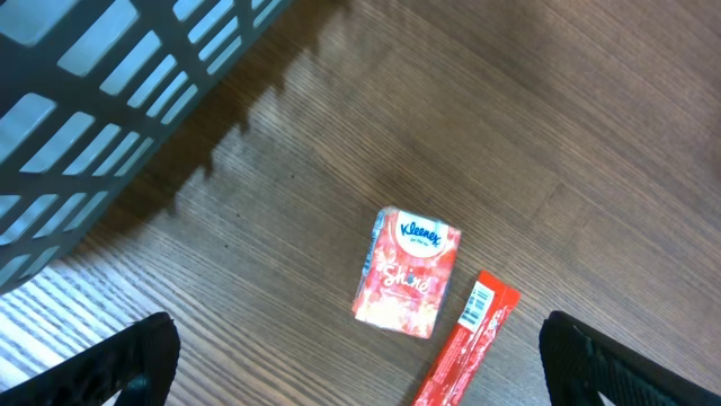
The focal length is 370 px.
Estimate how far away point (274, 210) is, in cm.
25.2
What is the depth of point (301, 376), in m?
0.251
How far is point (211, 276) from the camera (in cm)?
24.5
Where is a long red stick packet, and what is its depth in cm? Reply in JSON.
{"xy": [493, 298], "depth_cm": 27.1}
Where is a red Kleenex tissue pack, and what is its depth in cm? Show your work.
Position in the image: (414, 246)
Opposite edges: (389, 328), (422, 217)
Apparent span = sqrt((422 - 389)^2 + (328 - 217)^2) = 116 px
Actual span ≈ 7.4 cm
Depth = focal length * actual span / apparent span = 370 * 7.4 / 116 = 23.6 cm
